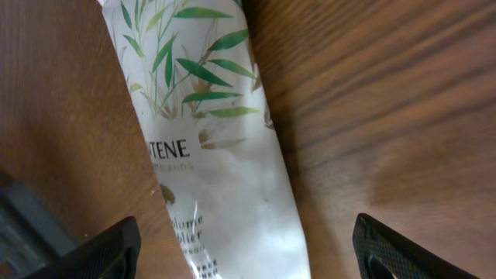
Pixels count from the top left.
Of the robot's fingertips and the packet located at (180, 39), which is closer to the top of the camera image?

The packet located at (180, 39)

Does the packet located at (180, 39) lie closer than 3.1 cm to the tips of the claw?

No

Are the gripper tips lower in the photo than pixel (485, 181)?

Yes

